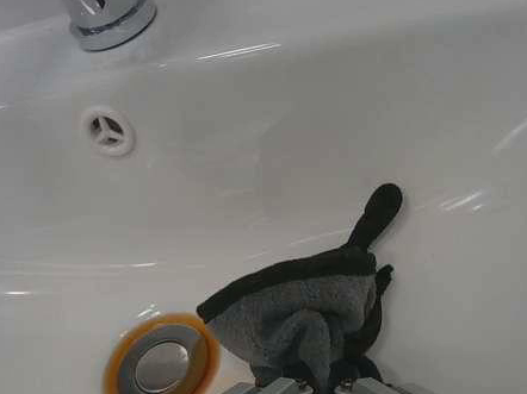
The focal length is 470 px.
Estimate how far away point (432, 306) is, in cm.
24.0
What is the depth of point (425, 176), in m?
0.239
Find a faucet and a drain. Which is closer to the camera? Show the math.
Faucet: at (104, 6), depth ≈ 24.6 cm
Drain: at (159, 363), depth ≈ 27.8 cm
Depths: 24.6 < 27.8
Closer: faucet
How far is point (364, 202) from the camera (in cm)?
25.5
